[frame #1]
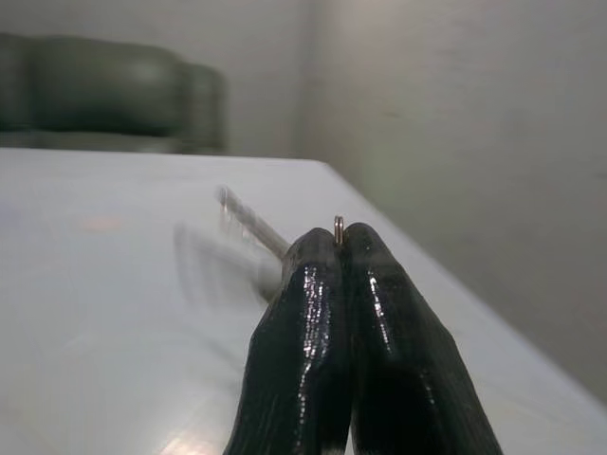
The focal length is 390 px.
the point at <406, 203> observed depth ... 36.7 inches
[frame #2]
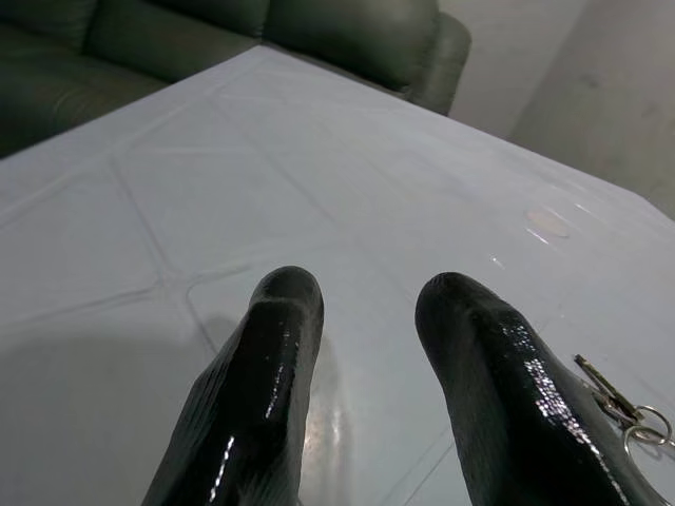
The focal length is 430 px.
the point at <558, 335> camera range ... 10.3 inches
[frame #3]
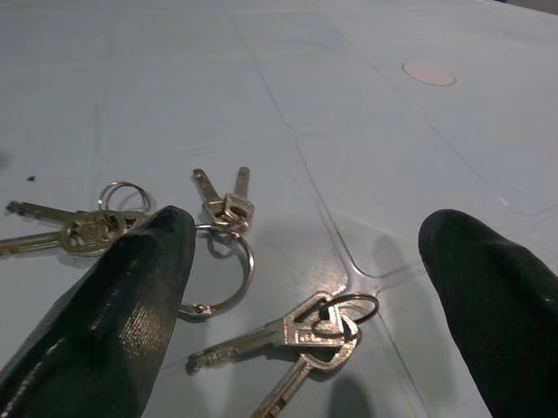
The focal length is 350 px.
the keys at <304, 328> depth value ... 4.8 inches
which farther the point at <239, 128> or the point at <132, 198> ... the point at <239, 128>
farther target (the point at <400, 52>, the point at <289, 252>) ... the point at <400, 52>
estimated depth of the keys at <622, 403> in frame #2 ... 8.6 inches
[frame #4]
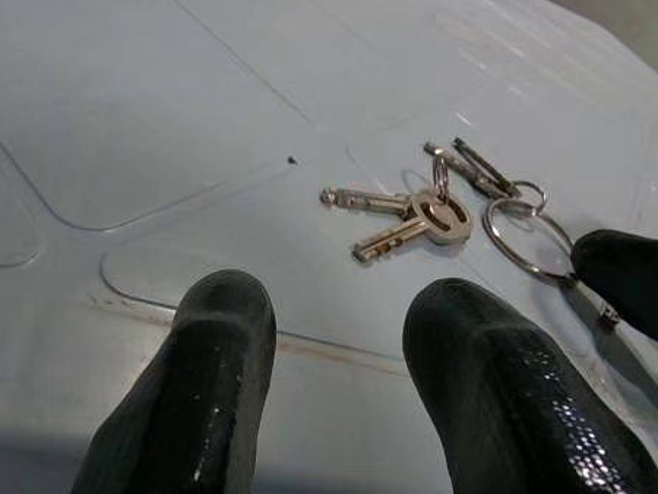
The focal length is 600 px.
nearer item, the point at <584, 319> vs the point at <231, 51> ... the point at <584, 319>
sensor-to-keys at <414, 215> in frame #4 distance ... 7.8 inches
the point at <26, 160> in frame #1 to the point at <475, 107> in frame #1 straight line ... 37.8 inches
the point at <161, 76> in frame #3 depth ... 9.3 inches
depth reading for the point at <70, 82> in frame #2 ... 38.5 inches
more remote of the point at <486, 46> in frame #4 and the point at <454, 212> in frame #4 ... the point at <486, 46> in frame #4
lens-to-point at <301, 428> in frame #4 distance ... 4.6 inches
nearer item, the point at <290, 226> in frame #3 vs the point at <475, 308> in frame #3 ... the point at <475, 308> in frame #3
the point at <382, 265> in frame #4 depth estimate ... 6.8 inches
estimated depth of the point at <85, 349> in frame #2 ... 5.3 inches
